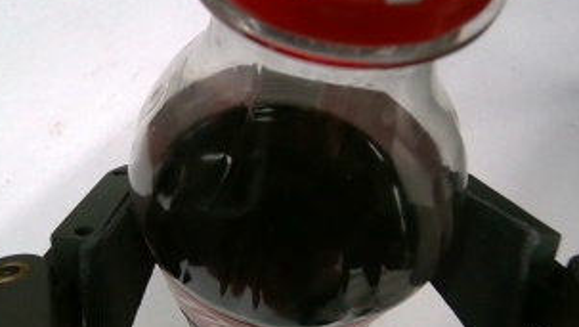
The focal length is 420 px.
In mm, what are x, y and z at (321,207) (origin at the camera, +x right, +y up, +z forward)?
(5, -7, 62)

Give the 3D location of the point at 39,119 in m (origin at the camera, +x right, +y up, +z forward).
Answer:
(-0.149, 0.026, 0.236)

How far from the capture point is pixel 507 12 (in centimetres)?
33.8

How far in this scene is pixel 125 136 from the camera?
9.32 inches

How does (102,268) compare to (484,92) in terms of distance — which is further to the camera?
(484,92)

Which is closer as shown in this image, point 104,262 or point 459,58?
point 104,262

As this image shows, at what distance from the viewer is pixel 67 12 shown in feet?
0.936

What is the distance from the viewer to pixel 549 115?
11.17 inches

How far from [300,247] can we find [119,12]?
285 mm

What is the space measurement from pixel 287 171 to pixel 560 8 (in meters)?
0.375

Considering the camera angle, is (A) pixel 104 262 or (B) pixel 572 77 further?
(B) pixel 572 77

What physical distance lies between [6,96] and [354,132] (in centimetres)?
25.8

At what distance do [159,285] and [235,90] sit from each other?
6.24 inches

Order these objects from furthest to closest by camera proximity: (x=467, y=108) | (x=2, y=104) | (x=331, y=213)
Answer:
(x=467, y=108) > (x=2, y=104) > (x=331, y=213)

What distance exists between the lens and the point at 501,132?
10.70 inches

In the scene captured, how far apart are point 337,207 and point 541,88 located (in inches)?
11.43

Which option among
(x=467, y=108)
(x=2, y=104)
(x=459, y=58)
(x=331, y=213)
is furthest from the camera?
(x=459, y=58)

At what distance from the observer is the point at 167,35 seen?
0.284m

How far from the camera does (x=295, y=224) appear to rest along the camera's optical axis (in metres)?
0.063

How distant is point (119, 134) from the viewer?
23.7 centimetres

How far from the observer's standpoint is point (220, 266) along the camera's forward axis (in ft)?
0.213

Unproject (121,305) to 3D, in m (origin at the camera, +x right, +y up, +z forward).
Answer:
(-0.033, -0.028, 0.077)

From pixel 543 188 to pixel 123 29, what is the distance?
28.4 cm
